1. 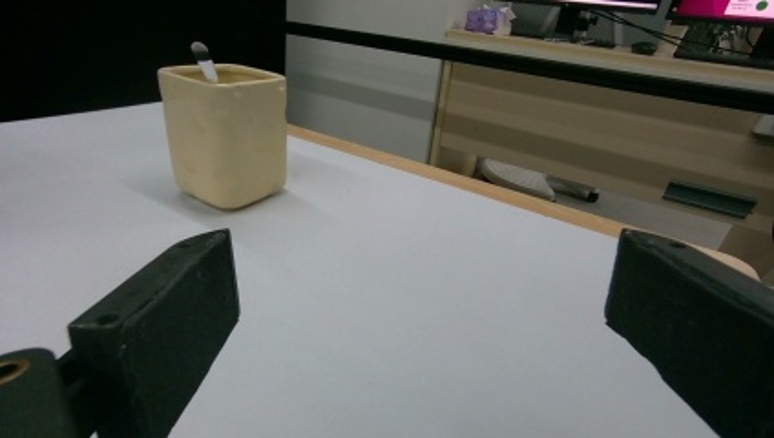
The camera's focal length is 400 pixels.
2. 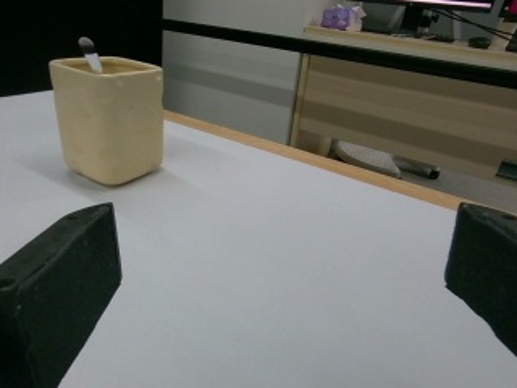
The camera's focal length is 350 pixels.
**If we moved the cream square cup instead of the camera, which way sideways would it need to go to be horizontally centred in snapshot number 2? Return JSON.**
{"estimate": "right"}

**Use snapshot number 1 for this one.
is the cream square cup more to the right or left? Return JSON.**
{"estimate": "left"}

